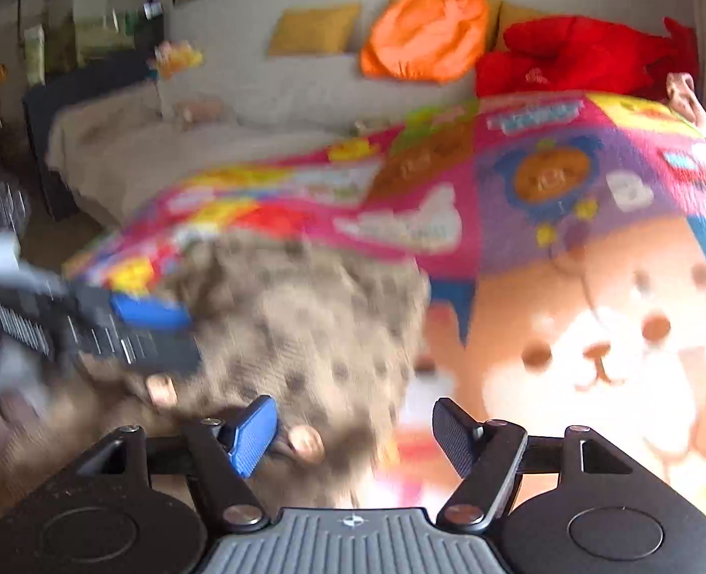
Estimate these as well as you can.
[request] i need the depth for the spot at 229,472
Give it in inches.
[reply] 2.6 in
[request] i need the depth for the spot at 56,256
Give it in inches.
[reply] 54.9 in
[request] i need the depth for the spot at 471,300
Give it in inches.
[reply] 11.6 in
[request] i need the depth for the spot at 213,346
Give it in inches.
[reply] 7.5 in
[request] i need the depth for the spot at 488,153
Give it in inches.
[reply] 16.3 in
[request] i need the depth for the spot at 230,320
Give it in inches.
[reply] 8.1 in
